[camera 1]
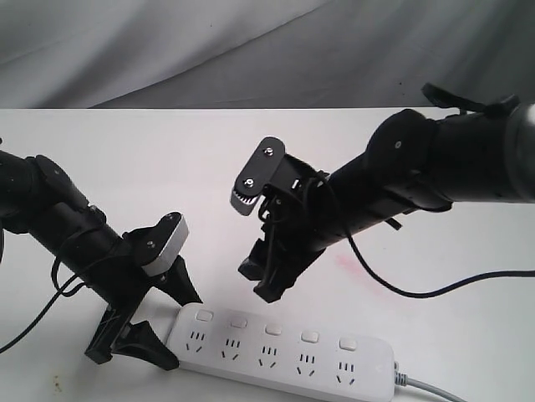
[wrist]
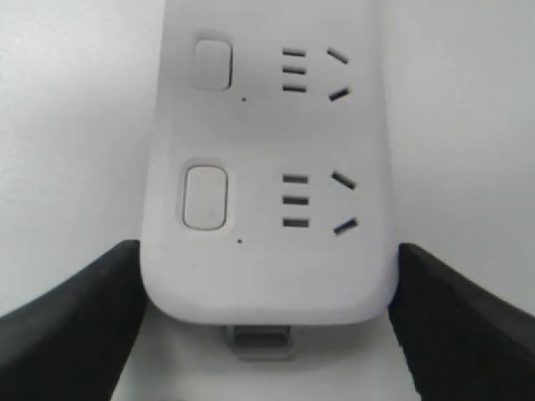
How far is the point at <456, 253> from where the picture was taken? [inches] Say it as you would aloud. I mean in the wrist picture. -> Five inches
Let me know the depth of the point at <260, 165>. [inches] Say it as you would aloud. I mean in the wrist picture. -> Four inches
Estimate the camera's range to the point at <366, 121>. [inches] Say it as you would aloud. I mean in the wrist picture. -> Five inches
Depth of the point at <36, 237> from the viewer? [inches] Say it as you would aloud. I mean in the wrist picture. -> Five inches
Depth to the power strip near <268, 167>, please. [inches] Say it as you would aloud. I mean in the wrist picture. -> Four inches
